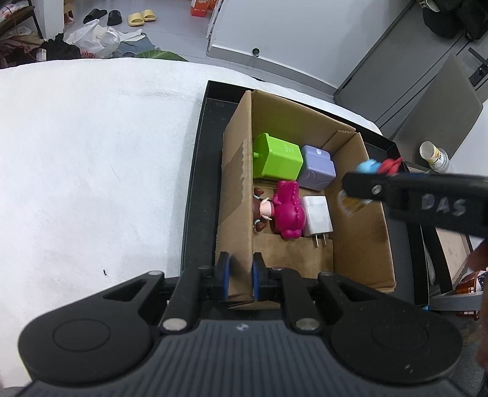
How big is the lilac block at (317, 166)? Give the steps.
Actual size: about 5.8 cm
Edges: (314, 190), (320, 148)
Size in pixels = sqrt((320 - 314)^2 + (190 - 148)^2) = 42 px
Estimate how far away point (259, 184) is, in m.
0.280
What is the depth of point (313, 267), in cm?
25.8
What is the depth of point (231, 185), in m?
0.199
